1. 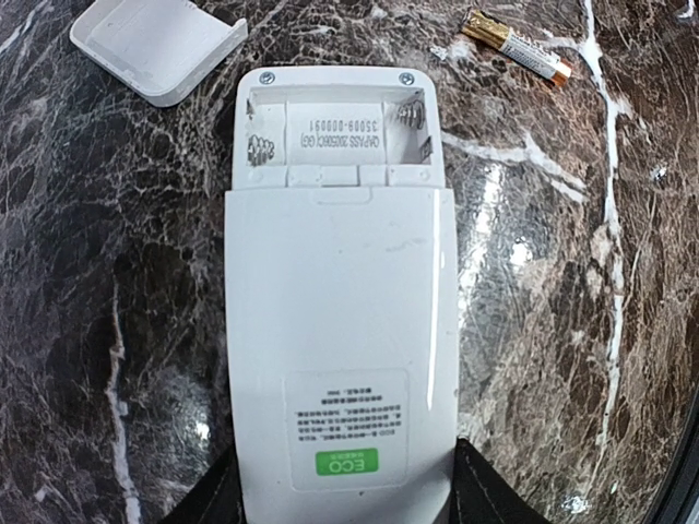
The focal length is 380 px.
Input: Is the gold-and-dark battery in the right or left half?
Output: Right
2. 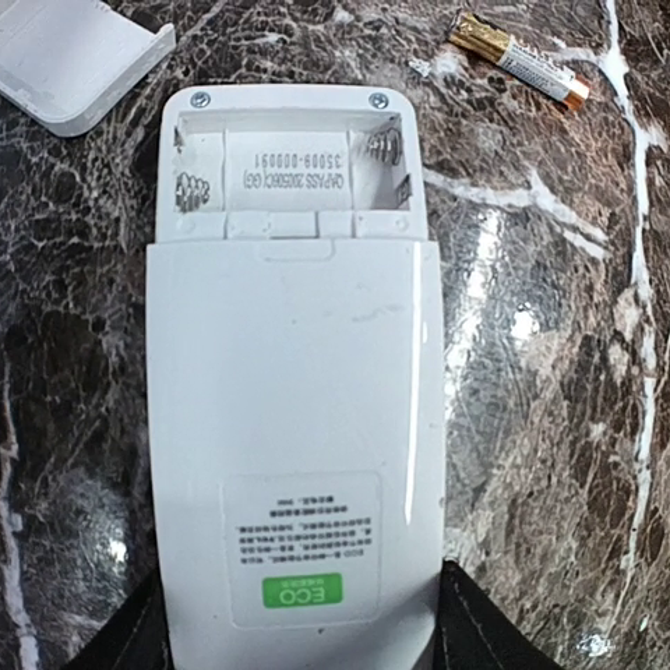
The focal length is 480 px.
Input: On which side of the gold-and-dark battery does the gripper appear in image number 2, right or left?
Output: Left
